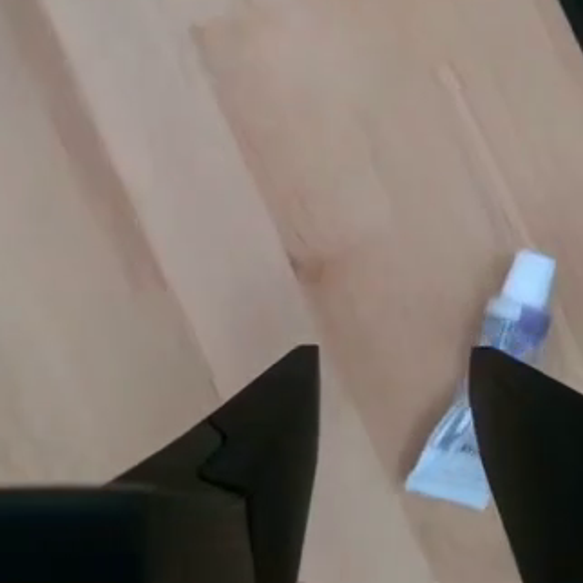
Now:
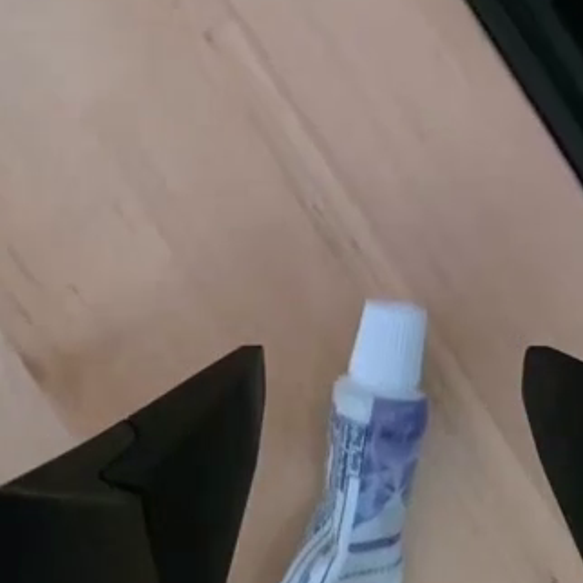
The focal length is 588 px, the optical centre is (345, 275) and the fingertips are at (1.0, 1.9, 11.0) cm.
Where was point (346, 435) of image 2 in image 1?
[501, 327]
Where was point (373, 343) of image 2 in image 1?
[523, 275]
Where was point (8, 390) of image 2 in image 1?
[280, 279]
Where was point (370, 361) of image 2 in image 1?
[520, 285]
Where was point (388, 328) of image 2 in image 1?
[535, 266]
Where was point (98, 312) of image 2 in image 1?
[342, 235]
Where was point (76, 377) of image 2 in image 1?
[324, 275]
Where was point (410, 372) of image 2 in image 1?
[543, 294]
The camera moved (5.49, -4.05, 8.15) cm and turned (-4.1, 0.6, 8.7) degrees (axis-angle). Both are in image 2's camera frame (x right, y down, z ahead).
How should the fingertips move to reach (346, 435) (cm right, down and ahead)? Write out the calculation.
In image 1: (501, 327)
Lens distortion: small
With the camera's turn undone = (501, 327) rotated by (4.1, -0.6, -8.7) degrees = (497, 261)
Shift in y = 261 − 435 = -174 px
Pixels from centre = 261 − 275 = -14 px
Depth = (focal length × move down − pixels from centre × move ahead) / shift = (588 × (-4.05) − (-14) × 8.15) / (-174) = (-2381.4 − (-114.1)) / (-174) = -2267.3 / (-174) = 13.0 cm
Right of the camera = (x − centre x) × depth / focal length = (346 − 345) × 13.0 / 588 = 0.0 cm
Down from the camera = (y − centre y) × depth / focal length = (435 − 275) × 13.0 / 588 = 3.5 cm
Offset = (right, down, depth) − fingertips = (0.0, 3.5, 13.0) − (1.0, 1.9, 11.0) = (-1.0, 1.6, 2.0) cm
Between the fingers? no
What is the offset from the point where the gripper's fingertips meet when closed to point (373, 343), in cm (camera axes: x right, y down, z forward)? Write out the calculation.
In image 1: (523, 275)
Lens distortion: small
With the camera's turn undone = (523, 275) rotated by (4.1, -0.6, -8.7) degrees = (512, 207)
Shift in x = 512 − 373 = 139 px
Pixels from centre = 512 − 345 = 167 px
Depth = (focal length × move right − pixels from centre × move ahead) / shift = (588 × 5.49 − 167 × 8.15) / 139 = (3228.12 − 1361.05) / 139 = 1867.07 / 139 = 13.4 cm
Right of the camera = (x − centre x) × depth / focal length = (373 − 345) × 13.4 / 588 = 0.6 cm
Down from the camera = (y − centre y) × depth / focal length = (343 − 275) × 13.4 / 588 = 1.5 cm
Offset = (right, down, depth) − fingertips = (0.6, 1.5, 13.4) − (1.0, 1.9, 11.0) = (-0.4, -0.4, 2.4) cm
Between the fingers? no
